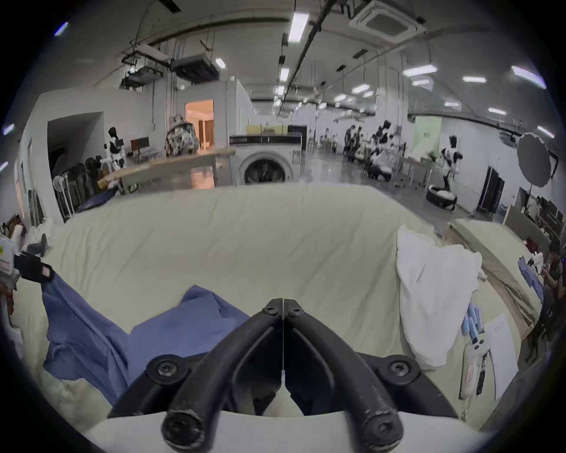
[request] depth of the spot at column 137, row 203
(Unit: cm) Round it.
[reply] approx. 65 centimeters
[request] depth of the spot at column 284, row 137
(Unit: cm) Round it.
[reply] approx. 121 centimeters
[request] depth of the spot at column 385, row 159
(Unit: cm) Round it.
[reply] approx. 350 centimeters
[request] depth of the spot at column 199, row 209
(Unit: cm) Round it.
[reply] approx. 59 centimeters
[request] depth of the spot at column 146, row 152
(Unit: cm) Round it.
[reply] approx. 380 centimeters
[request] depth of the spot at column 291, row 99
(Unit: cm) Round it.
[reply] approx. 610 centimeters
